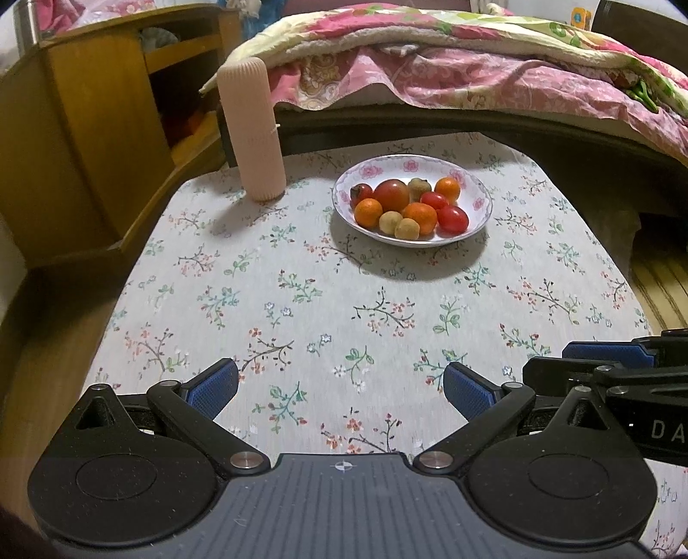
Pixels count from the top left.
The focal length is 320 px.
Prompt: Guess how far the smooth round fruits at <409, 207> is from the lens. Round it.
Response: 32 centimeters

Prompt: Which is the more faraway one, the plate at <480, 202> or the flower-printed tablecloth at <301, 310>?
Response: the plate

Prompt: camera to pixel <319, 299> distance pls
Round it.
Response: 29 centimeters

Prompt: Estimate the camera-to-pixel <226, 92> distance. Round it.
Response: 28 centimeters

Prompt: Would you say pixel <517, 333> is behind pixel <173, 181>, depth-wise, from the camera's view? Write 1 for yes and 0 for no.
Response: 0

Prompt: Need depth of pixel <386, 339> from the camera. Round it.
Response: 26 centimeters

